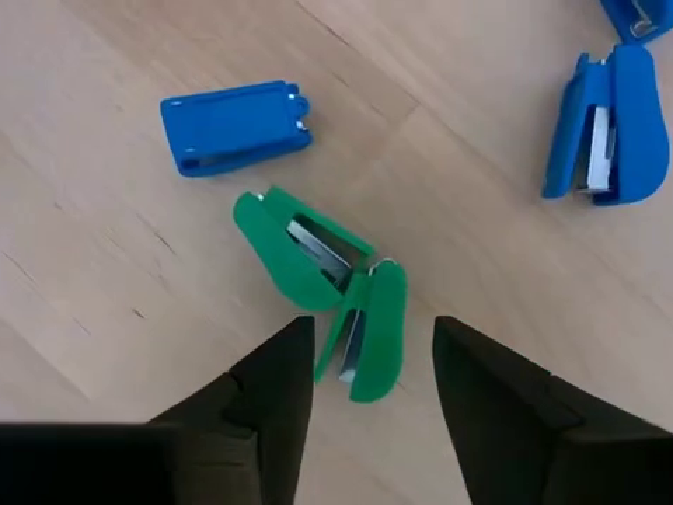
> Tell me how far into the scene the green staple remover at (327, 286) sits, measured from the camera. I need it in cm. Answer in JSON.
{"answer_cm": 12.2}
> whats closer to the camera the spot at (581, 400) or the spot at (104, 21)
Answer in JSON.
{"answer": "spot at (581, 400)"}
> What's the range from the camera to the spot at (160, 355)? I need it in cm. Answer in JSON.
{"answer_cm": 14.6}
